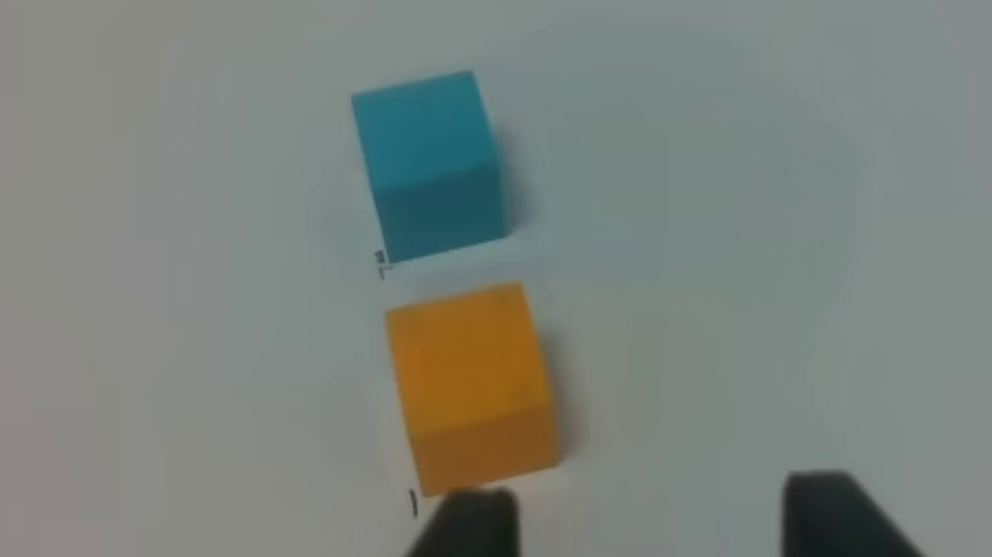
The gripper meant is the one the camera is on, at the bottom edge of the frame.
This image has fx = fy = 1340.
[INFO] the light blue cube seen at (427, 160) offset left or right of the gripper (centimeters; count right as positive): -5
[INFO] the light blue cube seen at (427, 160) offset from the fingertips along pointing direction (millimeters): 293
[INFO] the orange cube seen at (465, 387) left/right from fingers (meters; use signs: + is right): -0.03
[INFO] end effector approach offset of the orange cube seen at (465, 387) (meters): 0.22
